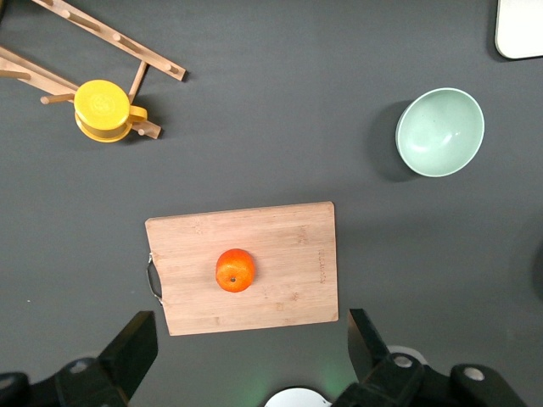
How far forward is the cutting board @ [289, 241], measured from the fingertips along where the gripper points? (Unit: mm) Roughly 424mm
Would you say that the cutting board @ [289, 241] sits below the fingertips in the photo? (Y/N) N
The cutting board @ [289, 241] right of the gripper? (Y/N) Y
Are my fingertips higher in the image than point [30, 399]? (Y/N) Y
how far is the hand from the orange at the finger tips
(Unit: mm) Roughly 384mm
